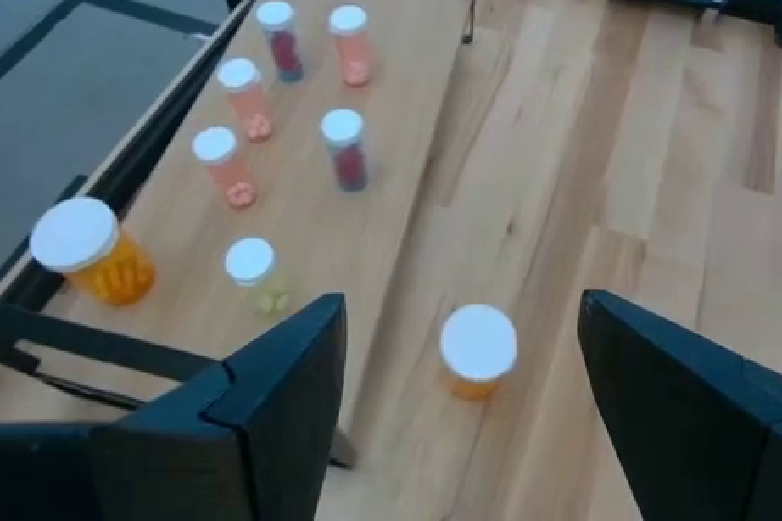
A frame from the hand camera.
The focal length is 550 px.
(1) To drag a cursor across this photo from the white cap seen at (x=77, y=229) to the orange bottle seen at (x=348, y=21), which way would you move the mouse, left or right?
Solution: right
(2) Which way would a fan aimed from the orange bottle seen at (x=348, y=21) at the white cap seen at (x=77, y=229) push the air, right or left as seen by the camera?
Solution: left
